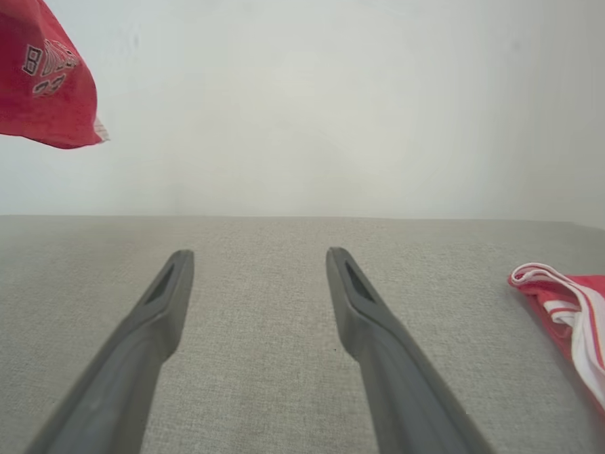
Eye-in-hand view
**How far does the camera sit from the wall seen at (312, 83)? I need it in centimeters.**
I'd say 54.7 cm.

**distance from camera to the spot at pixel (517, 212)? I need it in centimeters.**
Looks like 60.4 cm.

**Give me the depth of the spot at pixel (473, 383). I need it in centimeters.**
I'd estimate 21.4 cm.

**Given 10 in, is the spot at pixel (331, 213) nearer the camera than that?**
No.

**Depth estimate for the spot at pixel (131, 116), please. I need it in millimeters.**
Maybe 586 mm.

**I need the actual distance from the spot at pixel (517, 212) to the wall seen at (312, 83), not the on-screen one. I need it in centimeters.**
My estimate is 41.5 cm.

